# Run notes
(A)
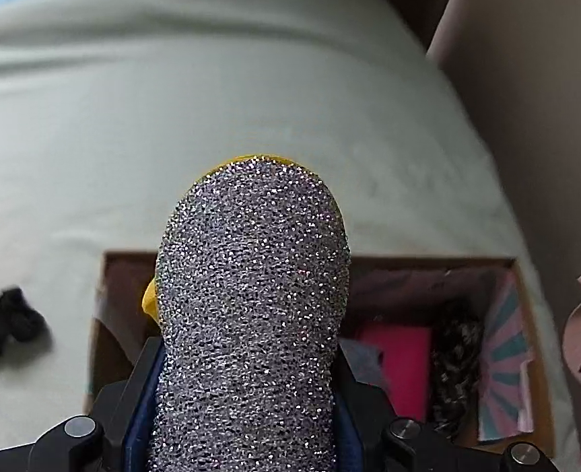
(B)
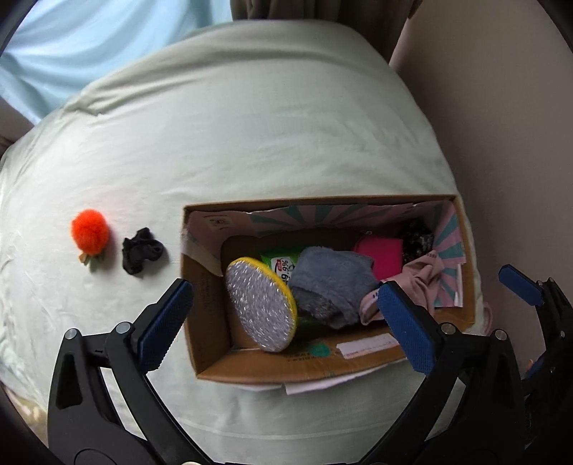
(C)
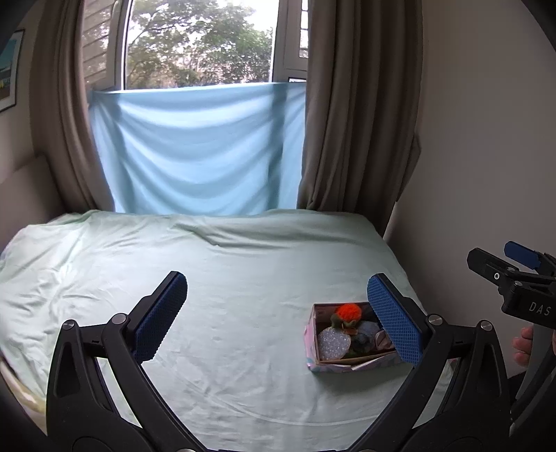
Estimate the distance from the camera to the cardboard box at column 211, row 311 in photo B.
About 22.0 centimeters.

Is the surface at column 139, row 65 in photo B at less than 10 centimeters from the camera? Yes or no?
No.

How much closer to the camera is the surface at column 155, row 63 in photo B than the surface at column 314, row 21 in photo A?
19.6 centimeters.

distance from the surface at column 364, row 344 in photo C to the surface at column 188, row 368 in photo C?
About 46.1 centimeters.

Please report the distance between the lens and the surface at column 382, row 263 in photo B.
About 23.5 centimeters.

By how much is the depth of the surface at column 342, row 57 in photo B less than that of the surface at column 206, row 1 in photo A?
13.3 centimeters.

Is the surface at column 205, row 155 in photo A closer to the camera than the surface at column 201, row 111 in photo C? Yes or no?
Yes.

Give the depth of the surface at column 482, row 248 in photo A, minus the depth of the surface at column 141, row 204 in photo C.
-59.6 centimeters.

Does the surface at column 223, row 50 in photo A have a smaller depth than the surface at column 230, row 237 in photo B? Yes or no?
No.

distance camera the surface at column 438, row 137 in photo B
About 44.1 centimeters.

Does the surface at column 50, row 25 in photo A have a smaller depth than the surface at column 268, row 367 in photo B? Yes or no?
No.

